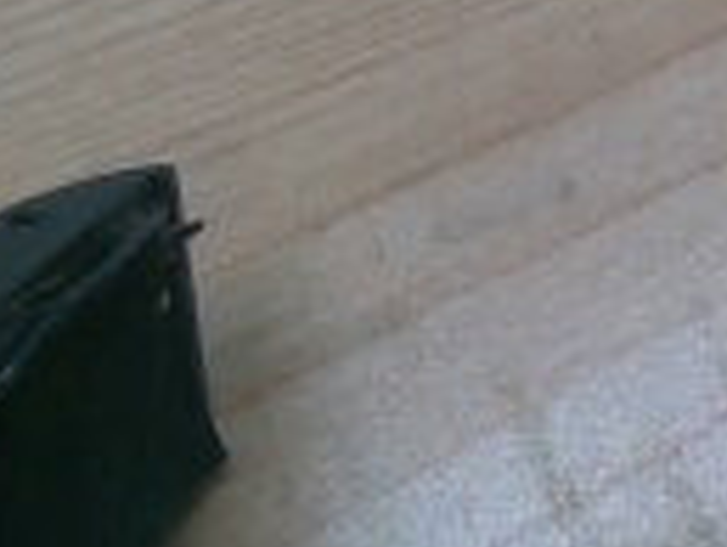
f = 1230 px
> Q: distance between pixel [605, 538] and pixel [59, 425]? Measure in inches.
1.7 in
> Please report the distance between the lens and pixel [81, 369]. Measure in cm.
7.7 cm
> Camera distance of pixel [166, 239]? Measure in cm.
8.5 cm
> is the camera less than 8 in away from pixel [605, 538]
Yes
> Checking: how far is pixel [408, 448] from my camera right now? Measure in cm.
10.2 cm
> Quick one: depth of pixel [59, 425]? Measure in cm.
7.5 cm
